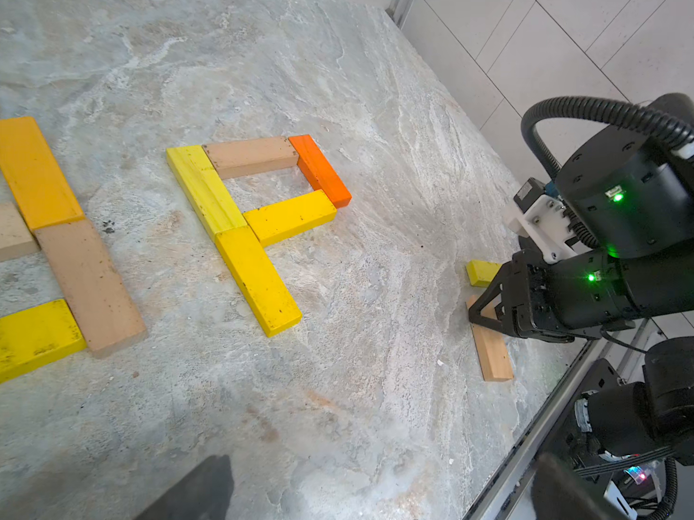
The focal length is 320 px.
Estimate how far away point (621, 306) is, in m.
0.235
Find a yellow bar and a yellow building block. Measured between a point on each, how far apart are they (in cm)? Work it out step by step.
Yellow bar: pixel (278, 220), depth ≈ 29.2 cm
Yellow building block: pixel (209, 196), depth ≈ 27.2 cm
Gap across the image ≈ 5.4 cm
Depth gap = 29.2 - 27.2 = 2.0 cm
Total distance = √(gap across the image² + depth gap²) = √(5.4² + 2.0²) = 5.8 cm
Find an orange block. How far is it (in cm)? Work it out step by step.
Position in the image: (313, 163)
Opposite edges: (294, 136), (342, 207)
Size in the image = √((342 - 294)² + (207 - 136)²) = 86 px
True size ≈ 9.2 cm
Distance = focal length · true size / size in the image = 320 · 9.2 / 86 = 34.2 cm
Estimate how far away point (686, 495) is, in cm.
38.2
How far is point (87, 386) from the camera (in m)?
0.191
